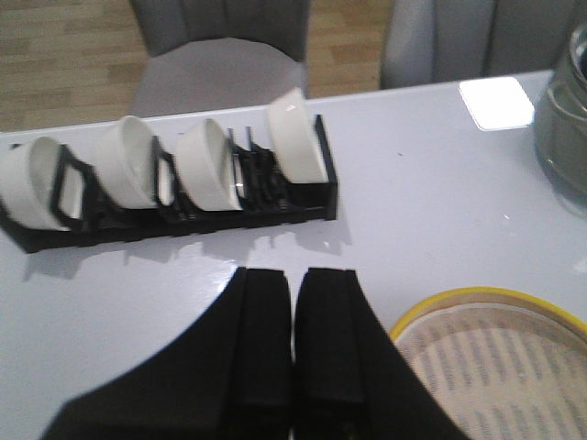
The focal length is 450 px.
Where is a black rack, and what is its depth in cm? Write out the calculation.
Location: (271, 201)
Edges: (162, 149), (172, 235)
Size in the image = sqrt((172 - 162)**2 + (235 - 149)**2) = 87 px
True size ~ 11.5 cm
Distance from the camera = focal length * true size / size in the image = 450 * 11.5 / 87 = 59.5 cm
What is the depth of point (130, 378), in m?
0.07
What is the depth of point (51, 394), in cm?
47.1
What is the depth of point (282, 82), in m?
1.20
